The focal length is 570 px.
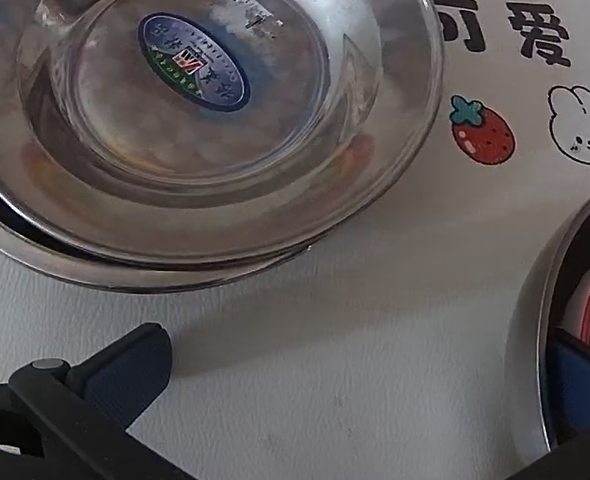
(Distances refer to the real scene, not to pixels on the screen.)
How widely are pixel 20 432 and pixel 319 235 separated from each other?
0.290ft

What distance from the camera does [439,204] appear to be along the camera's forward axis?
0.637 feet

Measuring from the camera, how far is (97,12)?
0.597 feet

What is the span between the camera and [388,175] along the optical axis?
15.6cm

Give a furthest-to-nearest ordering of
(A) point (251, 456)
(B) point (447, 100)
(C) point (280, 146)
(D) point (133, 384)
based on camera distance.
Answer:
(B) point (447, 100)
(C) point (280, 146)
(A) point (251, 456)
(D) point (133, 384)

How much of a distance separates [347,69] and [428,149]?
0.042 metres

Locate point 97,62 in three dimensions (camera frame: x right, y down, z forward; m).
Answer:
(-0.067, -0.058, 0.177)

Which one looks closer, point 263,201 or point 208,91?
point 263,201

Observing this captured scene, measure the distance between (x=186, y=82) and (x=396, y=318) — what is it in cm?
10.2

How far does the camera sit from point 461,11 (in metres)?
0.230

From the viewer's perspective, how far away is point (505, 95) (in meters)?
0.218

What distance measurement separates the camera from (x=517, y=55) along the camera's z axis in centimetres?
22.7

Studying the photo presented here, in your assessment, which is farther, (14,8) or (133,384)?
(14,8)

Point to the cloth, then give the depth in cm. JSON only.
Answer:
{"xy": [347, 297], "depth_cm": 17.7}

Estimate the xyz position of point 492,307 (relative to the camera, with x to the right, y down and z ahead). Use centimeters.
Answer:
(6.6, 2.4, 18.4)

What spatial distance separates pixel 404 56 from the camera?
0.578ft

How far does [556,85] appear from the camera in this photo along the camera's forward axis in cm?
22.5

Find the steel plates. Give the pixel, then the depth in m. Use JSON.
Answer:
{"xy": [193, 69], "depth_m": 0.183}

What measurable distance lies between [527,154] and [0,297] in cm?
19.4
